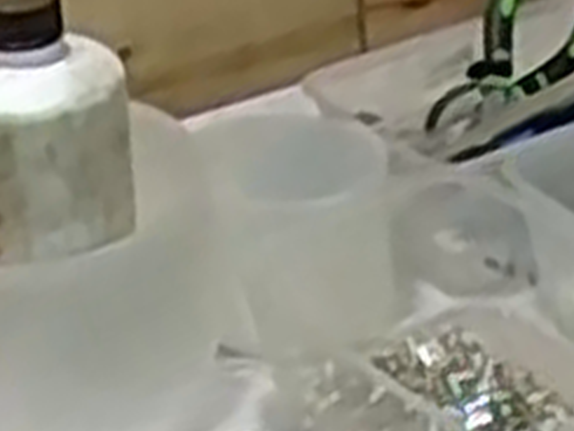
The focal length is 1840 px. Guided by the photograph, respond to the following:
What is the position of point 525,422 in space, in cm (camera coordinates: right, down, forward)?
(8.7, 7.6, 66.8)

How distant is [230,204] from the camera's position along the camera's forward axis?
0.716m

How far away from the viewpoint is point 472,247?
2.501 ft

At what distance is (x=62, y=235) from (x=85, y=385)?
7.5 cm

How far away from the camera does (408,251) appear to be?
773 mm

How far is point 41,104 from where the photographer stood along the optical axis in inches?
24.83

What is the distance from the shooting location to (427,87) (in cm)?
84.5

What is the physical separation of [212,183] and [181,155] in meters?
0.019

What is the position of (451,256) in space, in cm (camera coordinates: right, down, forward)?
(6.9, 1.7, 76.8)

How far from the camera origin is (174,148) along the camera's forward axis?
0.700 metres

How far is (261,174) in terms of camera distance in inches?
29.11

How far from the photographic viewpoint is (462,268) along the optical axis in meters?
0.766

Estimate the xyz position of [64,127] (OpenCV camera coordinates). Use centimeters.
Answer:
(-7.5, -3.0, 63.5)

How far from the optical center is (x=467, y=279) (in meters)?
0.766
